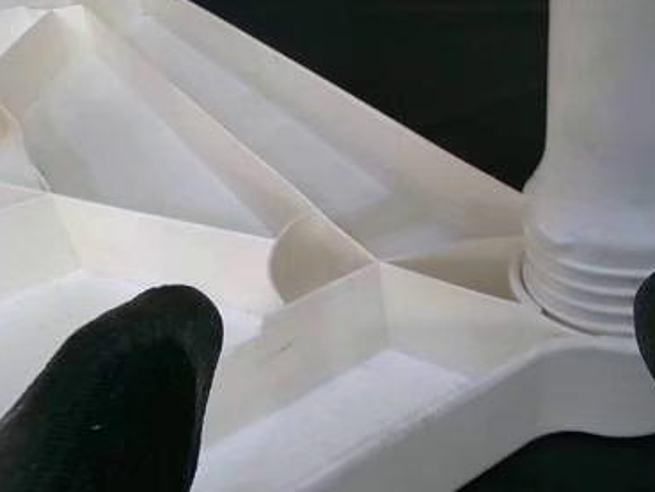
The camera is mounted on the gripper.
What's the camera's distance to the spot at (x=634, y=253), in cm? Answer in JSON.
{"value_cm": 17.4}
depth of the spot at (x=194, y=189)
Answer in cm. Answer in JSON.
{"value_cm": 30.3}
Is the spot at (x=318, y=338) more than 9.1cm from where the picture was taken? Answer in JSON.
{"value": true}
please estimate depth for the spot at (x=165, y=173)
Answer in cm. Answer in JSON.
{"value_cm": 31.6}
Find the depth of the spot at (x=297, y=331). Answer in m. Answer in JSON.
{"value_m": 0.197}
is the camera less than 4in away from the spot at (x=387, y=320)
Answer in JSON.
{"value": false}
